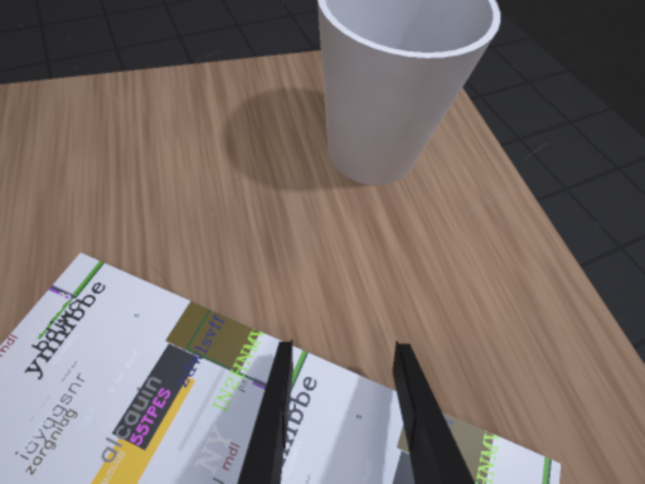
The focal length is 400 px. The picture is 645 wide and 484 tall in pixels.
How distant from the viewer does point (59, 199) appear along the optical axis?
21.7 cm

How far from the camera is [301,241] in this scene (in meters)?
0.21

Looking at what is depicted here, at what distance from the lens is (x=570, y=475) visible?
16.4 centimetres

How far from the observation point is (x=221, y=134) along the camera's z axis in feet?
0.82

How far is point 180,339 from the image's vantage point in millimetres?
171

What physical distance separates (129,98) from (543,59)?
1.025 feet

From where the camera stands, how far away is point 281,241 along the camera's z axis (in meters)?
0.21

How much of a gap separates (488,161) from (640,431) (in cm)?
15.9

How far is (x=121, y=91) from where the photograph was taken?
0.26 metres

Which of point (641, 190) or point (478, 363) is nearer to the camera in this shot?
point (478, 363)

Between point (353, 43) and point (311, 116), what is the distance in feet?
0.35

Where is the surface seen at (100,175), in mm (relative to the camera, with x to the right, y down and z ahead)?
(-127, -38, 227)

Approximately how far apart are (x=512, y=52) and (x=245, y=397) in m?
0.32

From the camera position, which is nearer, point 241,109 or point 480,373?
point 480,373

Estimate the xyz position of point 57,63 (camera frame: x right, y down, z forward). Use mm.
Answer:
(-184, -124, 275)

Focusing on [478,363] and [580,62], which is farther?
[580,62]

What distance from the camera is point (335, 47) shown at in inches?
6.53
